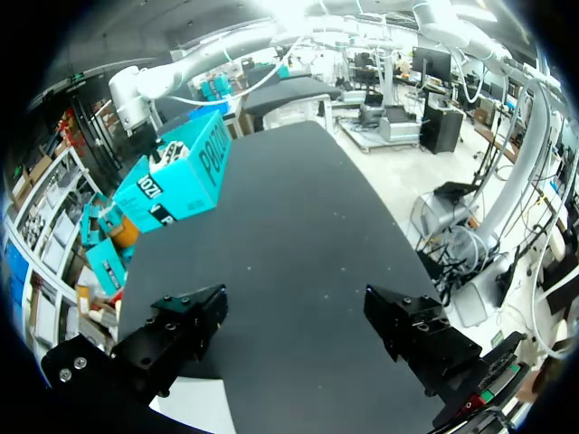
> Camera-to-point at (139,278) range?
Roughly 34.7 centimetres from the viewpoint.
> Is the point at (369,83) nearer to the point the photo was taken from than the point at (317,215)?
no
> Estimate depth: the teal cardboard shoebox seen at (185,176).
I'd estimate 36.5 centimetres.
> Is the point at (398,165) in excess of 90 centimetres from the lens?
yes
